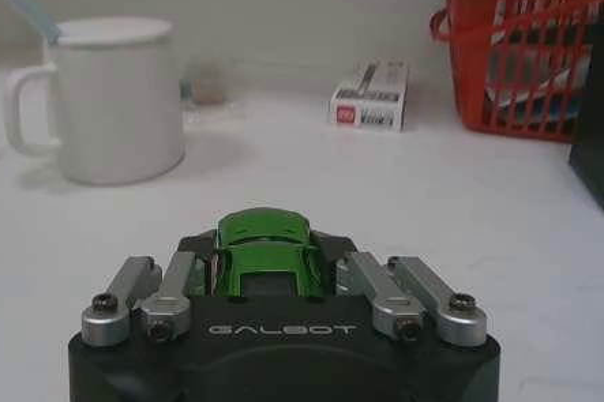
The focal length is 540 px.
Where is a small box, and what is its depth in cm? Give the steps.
Location: (367, 101)
Endpoints: (336, 90), (404, 97)
Apparent size = sqrt((404 - 336)**2 + (97 - 90)**2) = 68 px
True size ~ 5.6 cm
Distance = focal length * true size / apparent size = 540 * 5.6 / 68 = 44.5 cm
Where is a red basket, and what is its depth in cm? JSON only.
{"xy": [521, 21], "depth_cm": 35.9}
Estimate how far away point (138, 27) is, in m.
0.35
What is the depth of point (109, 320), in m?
0.11
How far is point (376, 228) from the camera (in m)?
0.29
